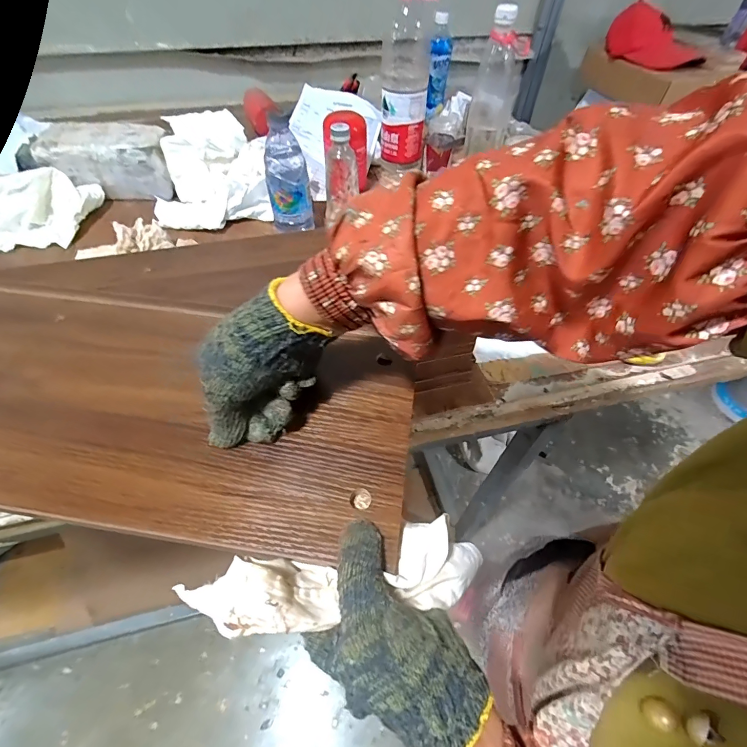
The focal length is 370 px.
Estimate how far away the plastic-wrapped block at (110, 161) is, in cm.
73.0
